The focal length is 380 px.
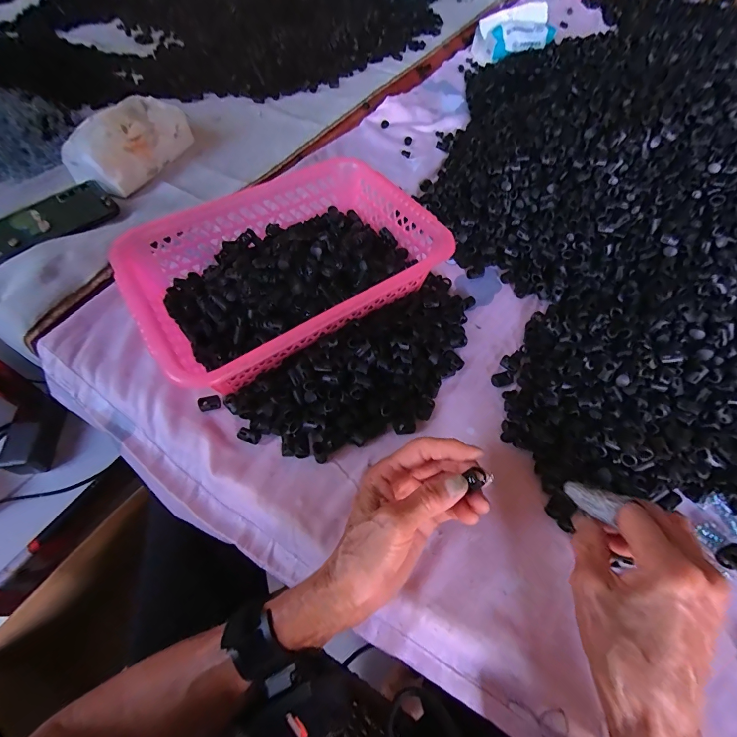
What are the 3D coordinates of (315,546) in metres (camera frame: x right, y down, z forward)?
(-0.042, 0.141, 0.302)

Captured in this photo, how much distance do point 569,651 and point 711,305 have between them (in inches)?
14.02

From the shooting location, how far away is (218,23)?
70.4cm

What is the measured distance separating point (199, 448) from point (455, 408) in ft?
0.796

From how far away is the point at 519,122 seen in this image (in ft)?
1.792

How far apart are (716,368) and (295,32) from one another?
89.0 centimetres

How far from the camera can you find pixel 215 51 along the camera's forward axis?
0.697m

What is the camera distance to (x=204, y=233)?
42.9cm

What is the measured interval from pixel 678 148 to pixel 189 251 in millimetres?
564

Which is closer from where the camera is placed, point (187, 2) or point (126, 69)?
point (126, 69)

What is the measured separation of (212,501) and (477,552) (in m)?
0.227

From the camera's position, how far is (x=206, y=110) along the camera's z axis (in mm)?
672

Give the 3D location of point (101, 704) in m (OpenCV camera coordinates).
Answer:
(-0.190, 0.239, 0.272)

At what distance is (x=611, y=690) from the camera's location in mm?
201

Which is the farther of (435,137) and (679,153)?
(435,137)

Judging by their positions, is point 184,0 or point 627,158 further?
point 184,0

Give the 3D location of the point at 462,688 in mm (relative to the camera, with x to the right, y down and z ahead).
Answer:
(67, 228, 272)

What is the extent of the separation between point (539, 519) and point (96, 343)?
0.465 m

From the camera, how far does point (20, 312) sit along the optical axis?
1.353ft

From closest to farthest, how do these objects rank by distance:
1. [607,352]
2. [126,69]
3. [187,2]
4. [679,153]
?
1. [607,352]
2. [679,153]
3. [126,69]
4. [187,2]

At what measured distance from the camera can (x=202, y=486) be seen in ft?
1.125

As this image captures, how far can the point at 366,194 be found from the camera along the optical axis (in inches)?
18.58

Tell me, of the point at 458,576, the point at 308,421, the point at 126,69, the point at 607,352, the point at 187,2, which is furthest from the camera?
the point at 187,2
